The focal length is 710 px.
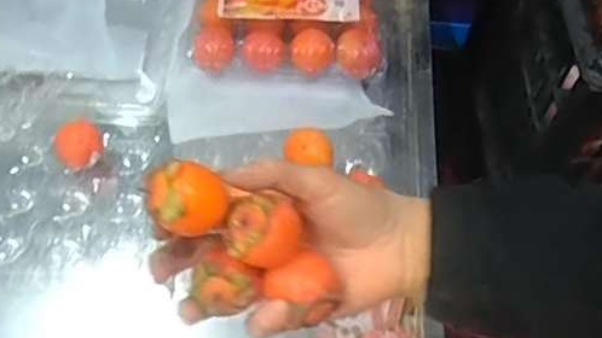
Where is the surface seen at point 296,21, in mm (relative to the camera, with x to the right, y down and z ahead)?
(-4, -145, 690)

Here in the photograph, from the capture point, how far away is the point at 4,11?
648 millimetres

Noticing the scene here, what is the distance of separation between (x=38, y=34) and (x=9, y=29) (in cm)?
2.5

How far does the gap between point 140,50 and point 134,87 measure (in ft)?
0.121

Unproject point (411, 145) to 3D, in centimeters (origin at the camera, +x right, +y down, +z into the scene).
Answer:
(10.5, -2.2, 67.2)

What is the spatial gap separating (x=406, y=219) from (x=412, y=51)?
363 mm

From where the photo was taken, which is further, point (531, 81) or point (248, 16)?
point (531, 81)

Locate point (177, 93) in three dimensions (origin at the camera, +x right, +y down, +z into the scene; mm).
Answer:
(-114, -70, 653)

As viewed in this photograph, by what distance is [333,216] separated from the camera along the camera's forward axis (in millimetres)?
406

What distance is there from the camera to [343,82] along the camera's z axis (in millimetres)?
678

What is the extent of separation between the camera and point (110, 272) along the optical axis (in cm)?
59.7

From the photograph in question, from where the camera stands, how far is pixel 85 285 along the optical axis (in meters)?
0.594

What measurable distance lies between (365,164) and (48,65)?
1.016ft

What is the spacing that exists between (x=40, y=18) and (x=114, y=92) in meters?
0.094

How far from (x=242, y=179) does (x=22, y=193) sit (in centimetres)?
32.7

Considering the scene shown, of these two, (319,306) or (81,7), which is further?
(81,7)

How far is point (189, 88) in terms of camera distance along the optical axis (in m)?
0.658

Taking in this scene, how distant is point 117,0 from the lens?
0.716 m

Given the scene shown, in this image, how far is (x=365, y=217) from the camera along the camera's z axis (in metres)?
0.412

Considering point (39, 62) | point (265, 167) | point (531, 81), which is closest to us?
point (265, 167)

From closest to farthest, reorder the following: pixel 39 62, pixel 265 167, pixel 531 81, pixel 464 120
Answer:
1. pixel 265 167
2. pixel 39 62
3. pixel 531 81
4. pixel 464 120

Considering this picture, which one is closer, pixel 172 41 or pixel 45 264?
pixel 45 264

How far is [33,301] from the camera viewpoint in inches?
23.17
